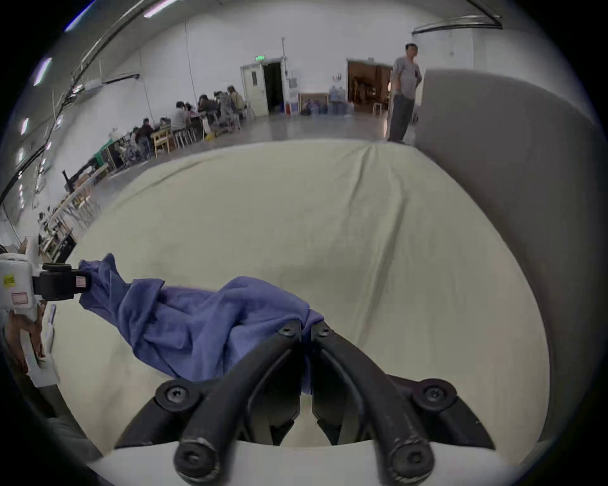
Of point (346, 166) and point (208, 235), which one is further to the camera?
point (346, 166)

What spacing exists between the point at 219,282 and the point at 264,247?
113 millimetres

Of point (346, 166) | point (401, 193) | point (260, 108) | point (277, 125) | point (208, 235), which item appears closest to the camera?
point (208, 235)

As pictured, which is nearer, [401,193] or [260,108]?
[401,193]

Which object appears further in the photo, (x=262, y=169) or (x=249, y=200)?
(x=262, y=169)

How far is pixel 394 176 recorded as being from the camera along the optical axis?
0.549 meters

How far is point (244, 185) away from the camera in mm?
549

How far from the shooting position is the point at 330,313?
0.256 meters

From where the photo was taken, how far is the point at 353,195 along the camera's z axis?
47.1 centimetres

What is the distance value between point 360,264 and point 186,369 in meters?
0.332

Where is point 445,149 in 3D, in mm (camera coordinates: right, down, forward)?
(626, -417, 561)

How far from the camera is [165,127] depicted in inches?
123.99

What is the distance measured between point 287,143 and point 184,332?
0.927 metres

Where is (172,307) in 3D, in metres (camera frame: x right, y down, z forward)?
(-0.236, 0.114, 0.253)

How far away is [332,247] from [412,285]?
0.165 m

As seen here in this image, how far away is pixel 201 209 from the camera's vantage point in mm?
478

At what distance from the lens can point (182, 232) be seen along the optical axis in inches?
16.24

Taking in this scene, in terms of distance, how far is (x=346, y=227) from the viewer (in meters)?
0.383

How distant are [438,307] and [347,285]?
168 millimetres

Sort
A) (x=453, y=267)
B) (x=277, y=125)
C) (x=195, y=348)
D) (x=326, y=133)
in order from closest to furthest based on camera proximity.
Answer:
(x=195, y=348), (x=453, y=267), (x=326, y=133), (x=277, y=125)

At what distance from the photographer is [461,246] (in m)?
0.322

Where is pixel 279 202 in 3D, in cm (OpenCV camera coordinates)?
(-6.5, -10.8, 46.4)

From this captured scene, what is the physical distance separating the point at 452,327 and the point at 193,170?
3.509ft
